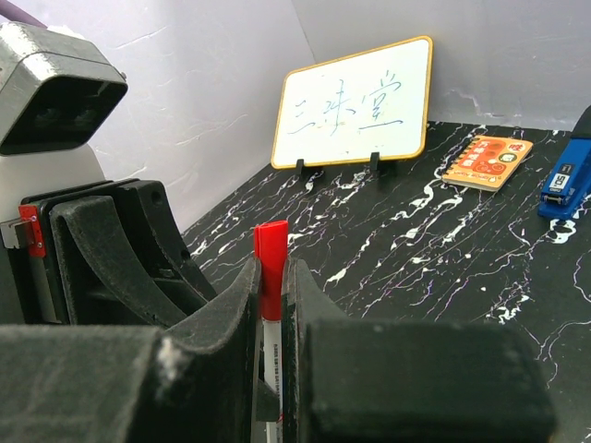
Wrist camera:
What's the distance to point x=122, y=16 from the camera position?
23.7 inches
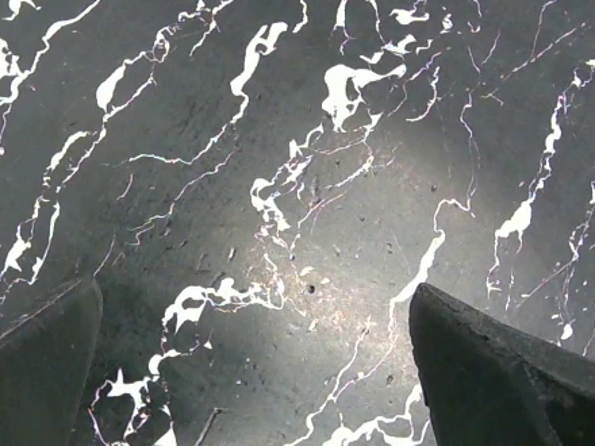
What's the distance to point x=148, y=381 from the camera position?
10.4 inches
